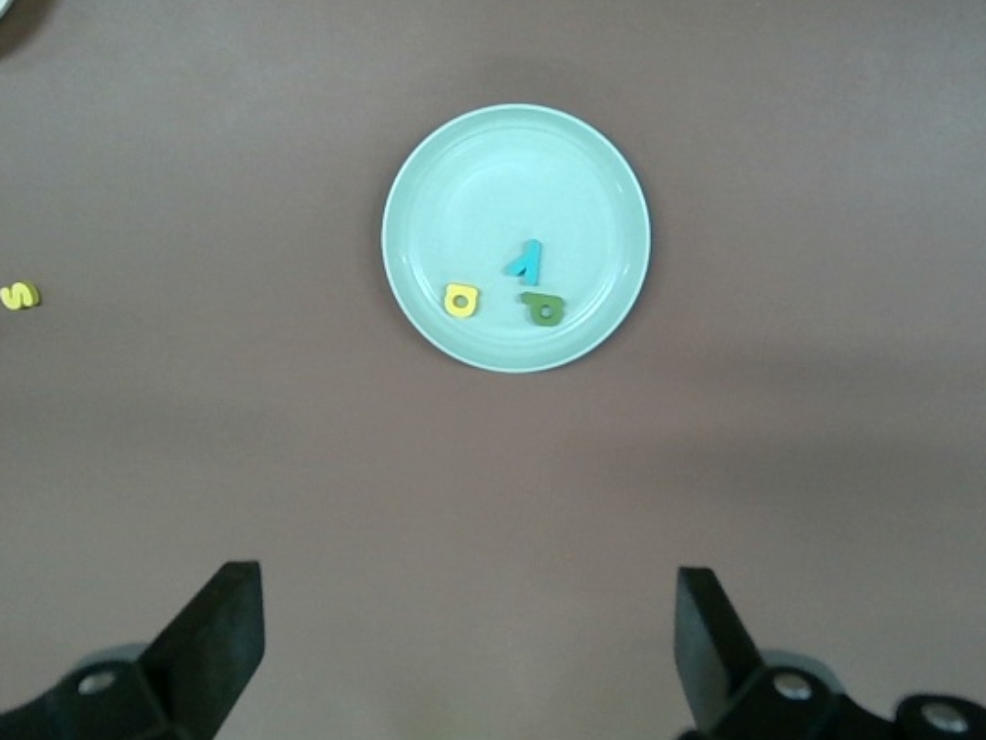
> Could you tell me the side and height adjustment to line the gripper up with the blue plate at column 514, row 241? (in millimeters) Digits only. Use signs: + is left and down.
(-9, -79)
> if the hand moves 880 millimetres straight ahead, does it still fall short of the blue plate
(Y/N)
N
